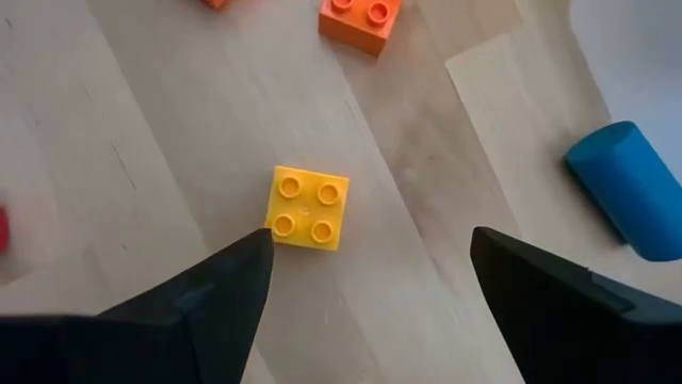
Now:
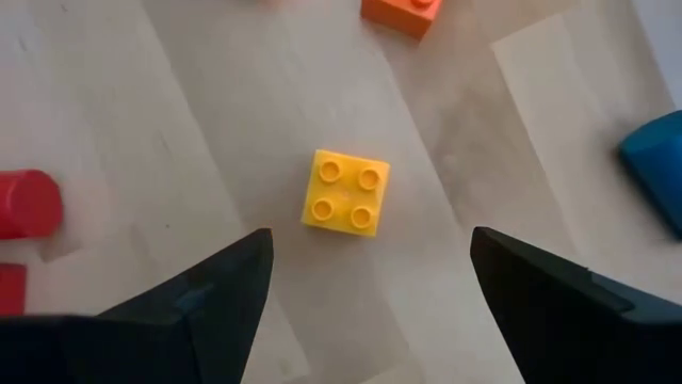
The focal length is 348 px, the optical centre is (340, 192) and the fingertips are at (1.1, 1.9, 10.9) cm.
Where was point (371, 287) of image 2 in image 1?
[335, 301]
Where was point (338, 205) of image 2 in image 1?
[298, 220]
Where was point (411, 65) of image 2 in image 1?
[369, 81]
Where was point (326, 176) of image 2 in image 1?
[286, 192]
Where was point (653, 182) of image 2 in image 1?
[596, 190]
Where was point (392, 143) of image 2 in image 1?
[352, 157]
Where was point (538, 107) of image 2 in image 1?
[491, 121]
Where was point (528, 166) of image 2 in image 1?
[484, 178]
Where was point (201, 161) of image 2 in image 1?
[160, 179]
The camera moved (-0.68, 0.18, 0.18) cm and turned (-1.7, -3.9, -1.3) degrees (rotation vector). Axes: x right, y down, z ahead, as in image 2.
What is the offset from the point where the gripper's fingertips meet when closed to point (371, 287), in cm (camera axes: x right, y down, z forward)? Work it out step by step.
Same point in image 1: (335, 301)
Lens distortion: small
Corrected for the turn = (335, 301) rotated by (1.7, 3.9, 1.3) degrees = (356, 290)
Parallax in x = 356 - 371 = -15 px
Pixels from centre = 356 - 340 = 16 px
Depth = (focal length * move right - pixels from centre * move ahead) / parallax = (348 * (-0.68) - 16 * 0.18) / (-15) = (-236.64 - 2.88) / (-15) = -239.52 / (-15) = 16.0 cm
Right of the camera = (x - centre x) * depth / focal length = (371 - 340) * 16.0 / 348 = 1.4 cm
Down from the camera = (y - centre y) * depth / focal length = (287 - 192) * 16.0 / 348 = 4.4 cm
From the fingertips = (right, down, depth) - fingertips = (1.4, 4.4, 16.0) - (1.1, 1.9, 10.9) = (0.3, 2.5, 5.1) cm
Between the fingers? no
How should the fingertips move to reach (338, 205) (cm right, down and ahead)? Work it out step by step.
Same point in image 1: (298, 220)
Lens distortion: small
Corrected for the turn = (298, 220) rotated by (1.7, 3.9, 1.3) degrees = (321, 209)
Parallax in x = 321 - 338 = -17 px
Pixels from centre = 321 - 340 = -19 px
Depth = (focal length * move right - pixels from centre * move ahead) / parallax = (348 * (-0.68) - (-19) * 0.18) / (-17) = (-236.64 - (-3.42)) / (-17) = -233.22 / (-17) = 13.7 cm
Right of the camera = (x - centre x) * depth / focal length = (338 - 340) * 13.7 / 348 = -0.1 cm
Down from the camera = (y - centre y) * depth / focal length = (205 - 192) * 13.7 / 348 = 0.5 cm
From the fingertips = (right, down, depth) - fingertips = (-0.1, 0.5, 13.7) - (1.1, 1.9, 10.9) = (-1.2, -1.4, 2.8) cm
Between the fingers? no
